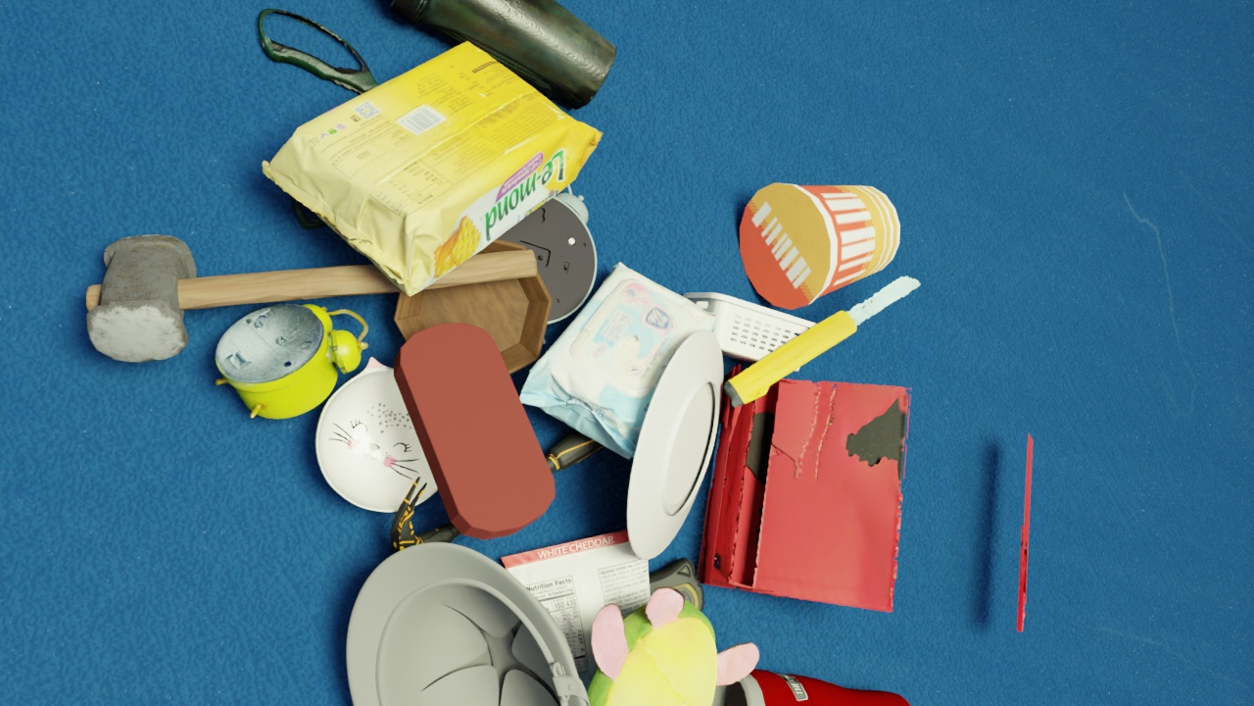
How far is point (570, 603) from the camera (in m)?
0.78
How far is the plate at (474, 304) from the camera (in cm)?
76.0
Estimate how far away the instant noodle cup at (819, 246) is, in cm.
92.1
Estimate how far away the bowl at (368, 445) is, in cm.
74.0
